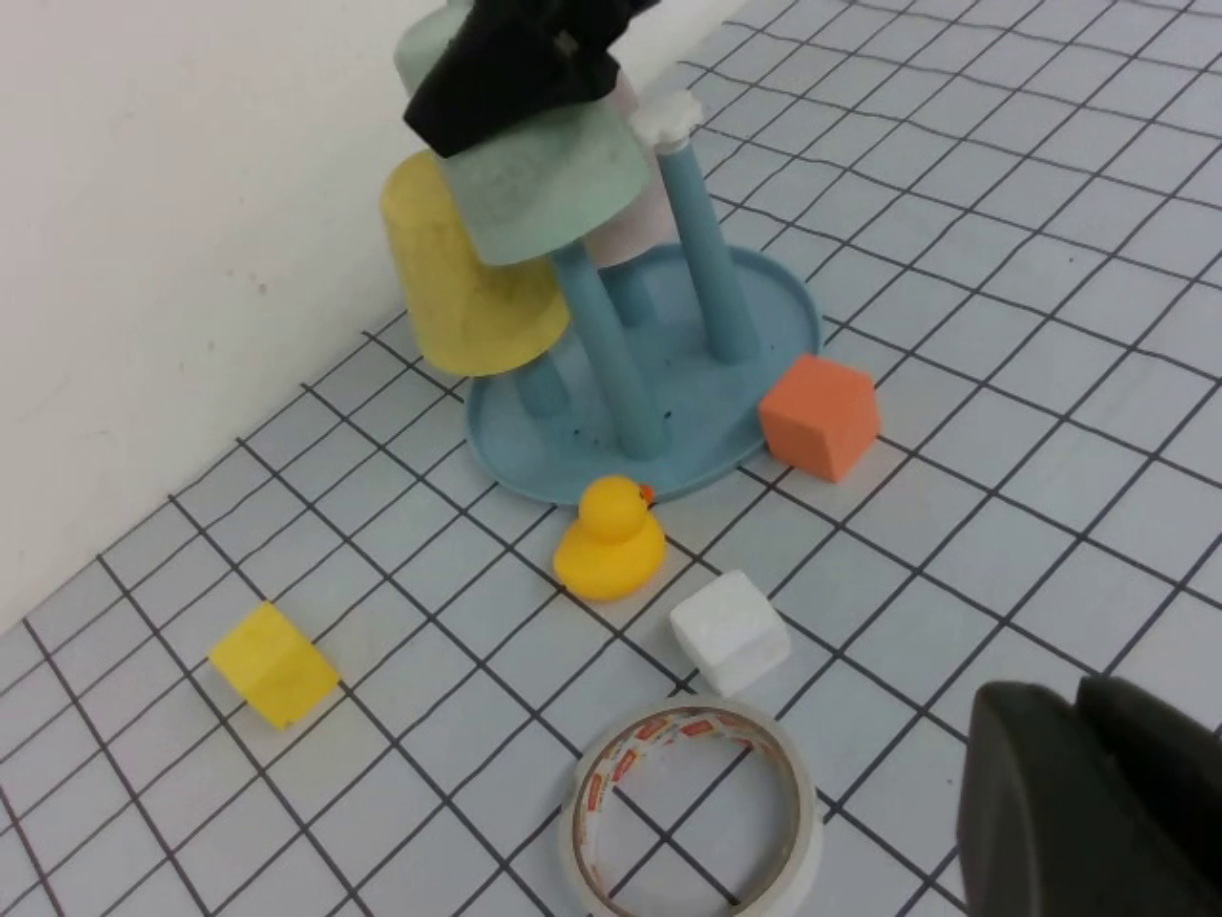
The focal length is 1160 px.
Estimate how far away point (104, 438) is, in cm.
62.1
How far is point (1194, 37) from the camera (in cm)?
64.8
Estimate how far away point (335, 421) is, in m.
0.653
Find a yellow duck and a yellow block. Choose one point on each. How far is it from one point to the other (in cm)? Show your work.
Yellow duck: pixel (613, 549), depth ≈ 49.1 cm
Yellow block: pixel (273, 667), depth ≈ 49.3 cm
Gap across the image ≈ 15.2 cm
Depth gap = 49.3 - 49.1 = 0.2 cm
Total distance = √(gap across the image² + depth gap²) = √(15.2² + 0.2²) = 15.2 cm
